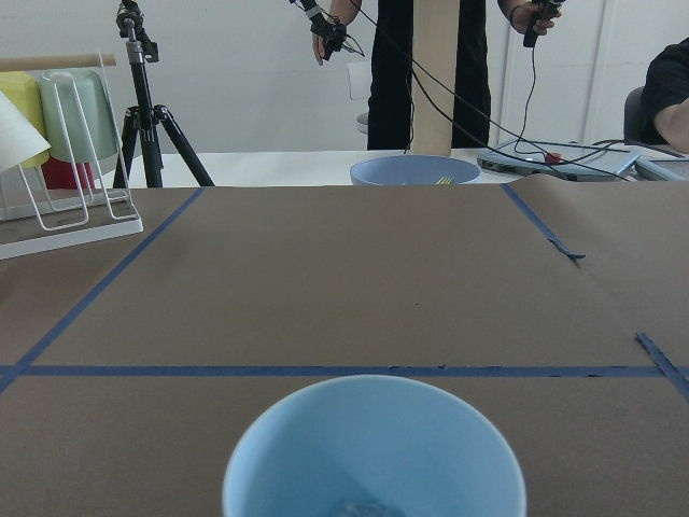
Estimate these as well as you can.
Q: Which one is more in the foreground, the spot at (x=368, y=252) or the spot at (x=141, y=68)?
A: the spot at (x=368, y=252)
Q: Report the depth value at the spot at (x=253, y=265). (Unit: mm)
A: 445 millimetres
Q: How much farther from the camera is the spot at (x=336, y=332) than the spot at (x=551, y=405)? (Unit: mm)
A: 70 millimetres
Q: Is the spot at (x=338, y=493) less than 340 millimetres out from the lens? True or false?
A: true
Q: distance camera the spot at (x=588, y=27)
(Unit: mm)
A: 2289 millimetres
Q: How much is the distance from the spot at (x=588, y=27) to the spot at (x=338, y=493)? (Unit: mm)
A: 2657 millimetres
